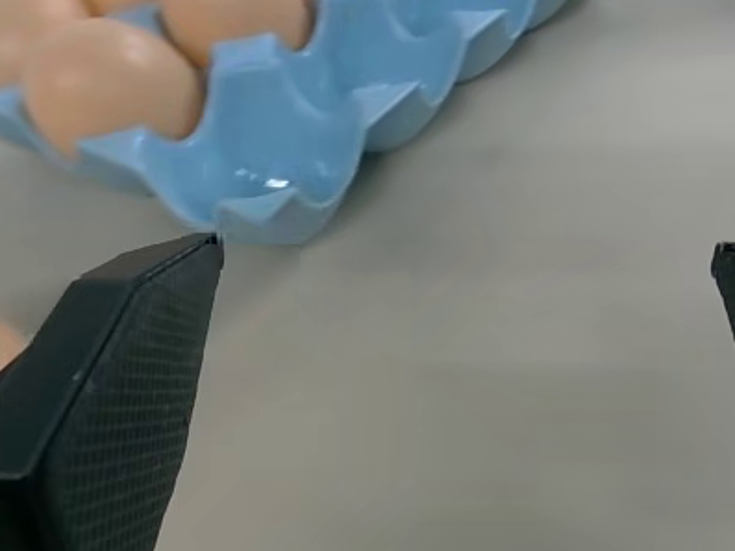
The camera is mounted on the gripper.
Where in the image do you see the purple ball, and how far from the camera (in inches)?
The camera can't see the purple ball from here.

What is the Euclidean distance between pixel column 271, row 206 and pixel column 110, row 352 in inches?
Close to 3in.

